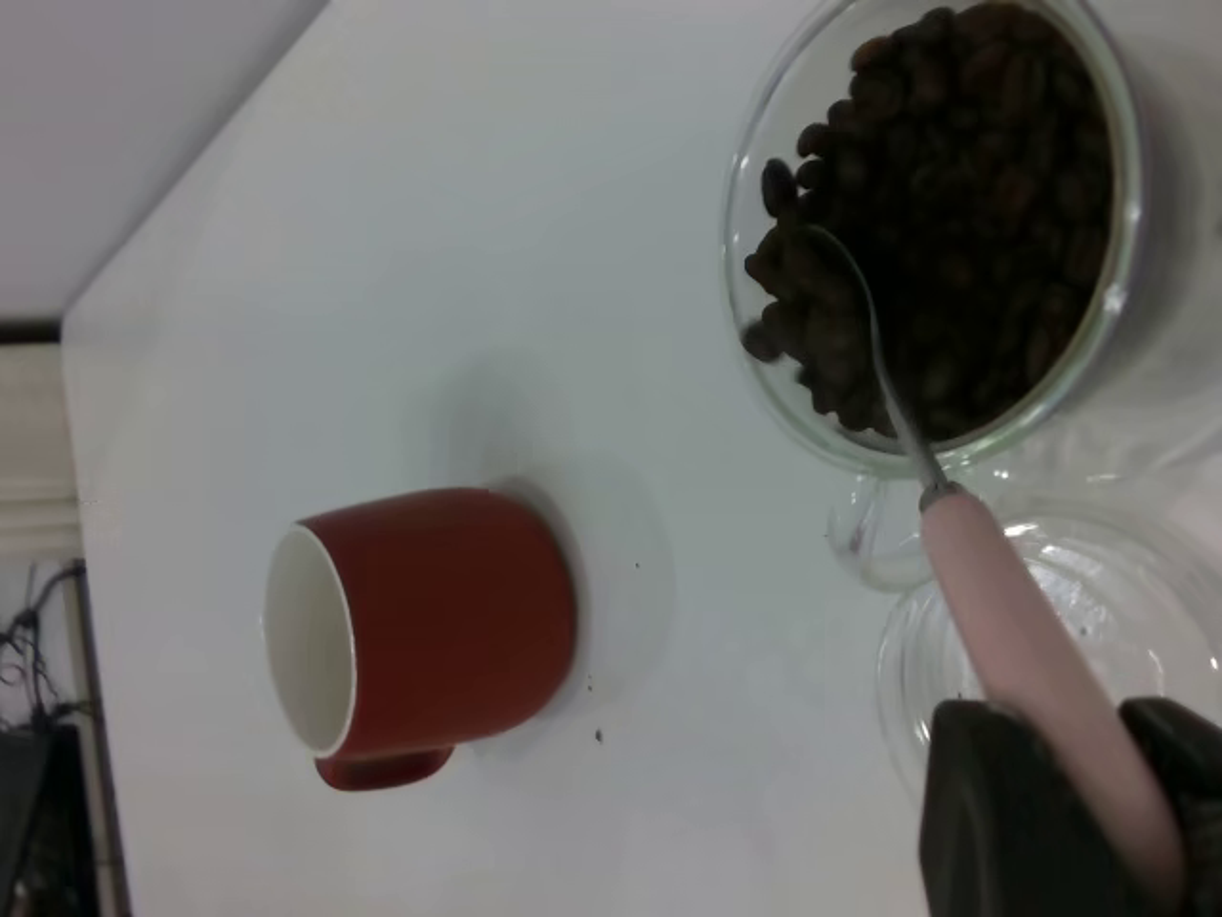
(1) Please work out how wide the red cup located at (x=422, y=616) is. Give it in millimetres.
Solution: around 110 millimetres
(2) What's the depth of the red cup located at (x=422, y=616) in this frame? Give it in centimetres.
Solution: around 37.2 centimetres
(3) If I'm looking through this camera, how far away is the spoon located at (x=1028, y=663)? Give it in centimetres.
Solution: around 12.6 centimetres
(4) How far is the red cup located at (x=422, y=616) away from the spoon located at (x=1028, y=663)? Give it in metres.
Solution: around 0.268 metres
